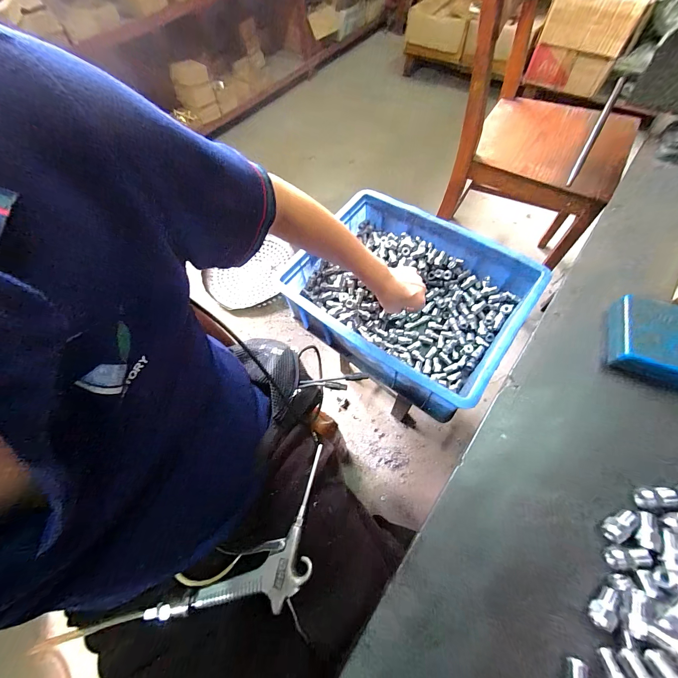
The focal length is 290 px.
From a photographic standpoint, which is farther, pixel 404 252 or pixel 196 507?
pixel 404 252

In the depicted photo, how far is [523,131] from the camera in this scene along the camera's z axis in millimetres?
788

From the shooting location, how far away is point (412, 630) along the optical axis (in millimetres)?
243

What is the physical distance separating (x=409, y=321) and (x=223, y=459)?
422mm

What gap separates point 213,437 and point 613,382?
0.473 meters

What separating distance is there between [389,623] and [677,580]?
0.237m

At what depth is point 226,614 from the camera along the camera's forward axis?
365mm

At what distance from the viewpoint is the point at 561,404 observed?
0.323 metres

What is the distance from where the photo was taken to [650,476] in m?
0.281

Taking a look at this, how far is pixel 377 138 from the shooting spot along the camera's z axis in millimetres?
1655

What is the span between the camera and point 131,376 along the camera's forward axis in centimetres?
19.0

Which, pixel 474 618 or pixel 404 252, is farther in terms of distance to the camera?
pixel 404 252

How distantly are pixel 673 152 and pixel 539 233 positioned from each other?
80.7 centimetres

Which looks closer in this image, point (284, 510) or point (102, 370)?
point (102, 370)

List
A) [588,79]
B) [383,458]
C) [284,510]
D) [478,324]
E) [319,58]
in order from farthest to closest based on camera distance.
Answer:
[319,58] → [588,79] → [383,458] → [478,324] → [284,510]

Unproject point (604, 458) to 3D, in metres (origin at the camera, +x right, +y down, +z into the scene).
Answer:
(0.267, 0.121, 0.293)

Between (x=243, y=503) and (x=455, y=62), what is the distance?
2.543 meters

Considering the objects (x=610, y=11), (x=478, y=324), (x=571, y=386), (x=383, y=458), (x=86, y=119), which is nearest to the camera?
(x=86, y=119)

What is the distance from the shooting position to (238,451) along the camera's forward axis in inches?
14.51

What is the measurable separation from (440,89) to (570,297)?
7.488 ft

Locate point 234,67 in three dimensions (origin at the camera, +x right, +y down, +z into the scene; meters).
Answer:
(-0.631, -1.634, 1.748)

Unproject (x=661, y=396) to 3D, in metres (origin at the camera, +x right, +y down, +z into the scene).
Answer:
(0.356, 0.063, 0.322)

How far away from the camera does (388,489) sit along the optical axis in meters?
0.804
